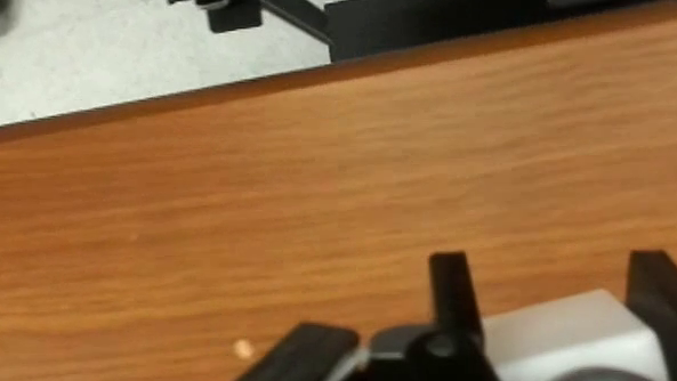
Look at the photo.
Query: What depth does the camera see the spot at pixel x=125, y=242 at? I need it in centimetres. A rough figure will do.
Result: 27 cm
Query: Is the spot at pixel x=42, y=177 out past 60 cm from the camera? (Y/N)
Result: N
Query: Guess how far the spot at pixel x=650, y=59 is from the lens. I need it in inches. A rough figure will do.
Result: 8 in
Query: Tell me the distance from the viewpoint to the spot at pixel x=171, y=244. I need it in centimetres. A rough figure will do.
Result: 26 cm
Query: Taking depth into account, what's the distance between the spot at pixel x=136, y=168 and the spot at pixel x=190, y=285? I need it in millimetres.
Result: 40 mm
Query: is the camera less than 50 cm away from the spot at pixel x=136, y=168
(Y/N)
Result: Y
